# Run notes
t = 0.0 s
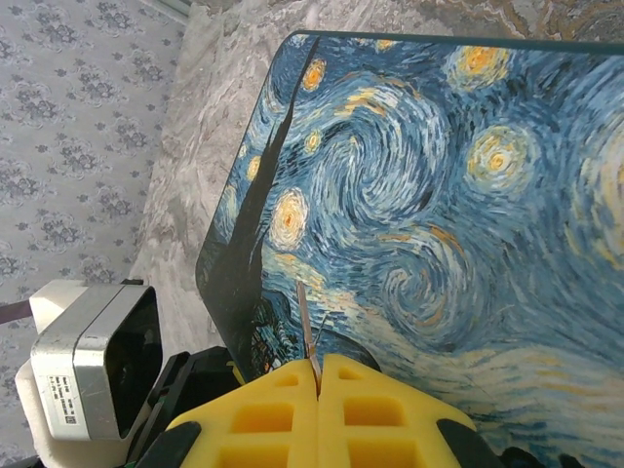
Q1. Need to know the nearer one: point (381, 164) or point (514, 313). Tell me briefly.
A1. Depth-wise, of point (381, 164) and point (514, 313), the nearer is point (514, 313).

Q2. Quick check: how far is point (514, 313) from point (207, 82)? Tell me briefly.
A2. The distance of point (514, 313) from point (207, 82) is about 18.7in.

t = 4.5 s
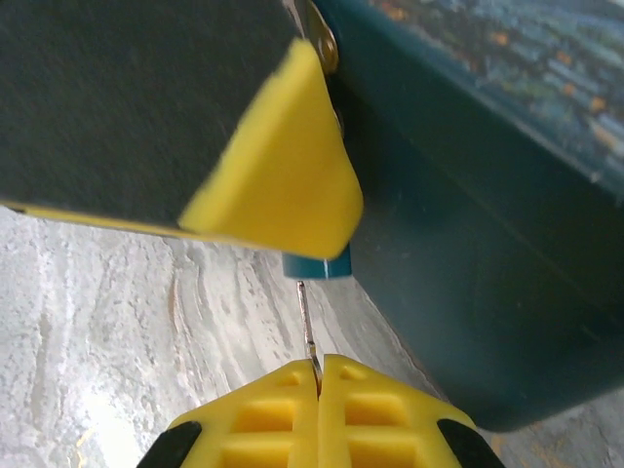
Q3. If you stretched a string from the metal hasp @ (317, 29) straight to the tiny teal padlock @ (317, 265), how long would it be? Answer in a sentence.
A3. The 3D distance between the metal hasp @ (317, 29) and the tiny teal padlock @ (317, 265) comes to 2.0in.

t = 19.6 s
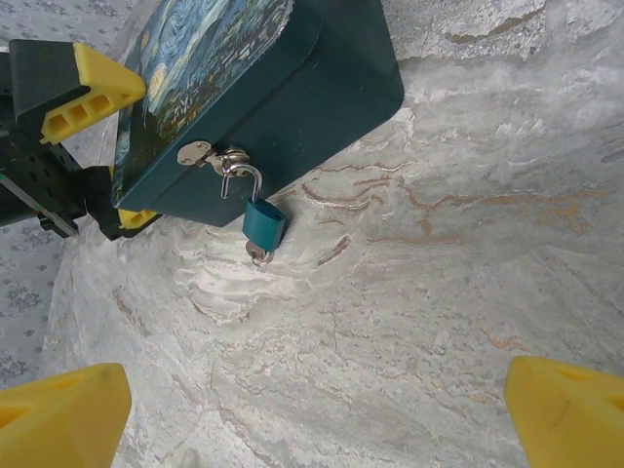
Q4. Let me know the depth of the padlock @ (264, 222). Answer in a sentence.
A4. As far as I can tell, the padlock @ (264, 222) is 8.3in from the camera.

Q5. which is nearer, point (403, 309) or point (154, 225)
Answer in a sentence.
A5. For point (403, 309) versus point (154, 225), closer to the camera is point (403, 309).

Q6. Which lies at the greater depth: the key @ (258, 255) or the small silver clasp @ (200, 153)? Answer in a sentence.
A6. Of the pair the key @ (258, 255) and the small silver clasp @ (200, 153), the one farther out is the key.

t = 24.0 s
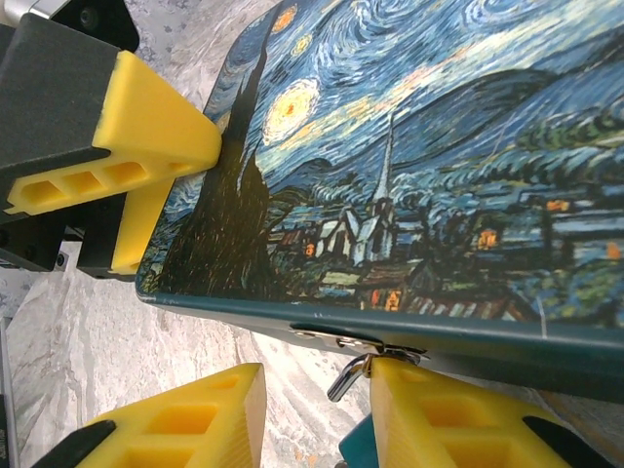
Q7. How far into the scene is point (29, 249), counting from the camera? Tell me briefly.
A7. The z-distance from the camera to point (29, 249) is 5.8in.

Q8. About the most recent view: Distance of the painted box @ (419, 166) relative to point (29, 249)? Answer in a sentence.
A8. Taking depth into account, point (29, 249) and the painted box @ (419, 166) are 6.1in apart.

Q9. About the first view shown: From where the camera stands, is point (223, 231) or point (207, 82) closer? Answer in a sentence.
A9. Between point (223, 231) and point (207, 82), the one that comes first in depth is point (223, 231).

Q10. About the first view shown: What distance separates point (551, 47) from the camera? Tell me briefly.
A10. The camera is separated from point (551, 47) by 2.9in.

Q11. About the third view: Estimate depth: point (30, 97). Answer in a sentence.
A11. The distance between the camera and point (30, 97) comes out to 7.6in.

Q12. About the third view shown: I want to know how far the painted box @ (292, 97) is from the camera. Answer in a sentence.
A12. Seen from the camera, the painted box @ (292, 97) lies at a depth of 6.3in.

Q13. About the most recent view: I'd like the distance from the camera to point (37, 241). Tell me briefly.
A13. Point (37, 241) is at a depth of 6.0in.

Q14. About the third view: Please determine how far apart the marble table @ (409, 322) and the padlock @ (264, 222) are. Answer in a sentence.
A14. The Euclidean distance from the marble table @ (409, 322) to the padlock @ (264, 222) measures 3.8in.

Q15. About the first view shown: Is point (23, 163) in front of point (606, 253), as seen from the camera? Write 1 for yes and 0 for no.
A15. 0

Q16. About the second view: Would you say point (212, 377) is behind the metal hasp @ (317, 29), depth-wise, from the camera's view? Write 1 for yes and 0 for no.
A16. 1

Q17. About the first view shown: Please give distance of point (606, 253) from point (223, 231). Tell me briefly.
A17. The 3D distance between point (606, 253) and point (223, 231) comes to 5.7in.

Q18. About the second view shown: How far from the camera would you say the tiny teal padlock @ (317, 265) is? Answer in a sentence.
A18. The distance from the camera to the tiny teal padlock @ (317, 265) is 3.4in.

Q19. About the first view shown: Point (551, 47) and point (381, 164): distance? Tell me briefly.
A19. Straight-line distance, point (551, 47) to point (381, 164): 1.8in.

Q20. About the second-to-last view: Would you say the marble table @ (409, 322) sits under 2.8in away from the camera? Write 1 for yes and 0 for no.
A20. 0

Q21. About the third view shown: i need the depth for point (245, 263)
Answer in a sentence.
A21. From where the picture was taken, point (245, 263) is about 9.8in away.

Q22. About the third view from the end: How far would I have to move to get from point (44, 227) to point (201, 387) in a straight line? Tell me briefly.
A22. The 3D distance between point (44, 227) and point (201, 387) comes to 4.7in.

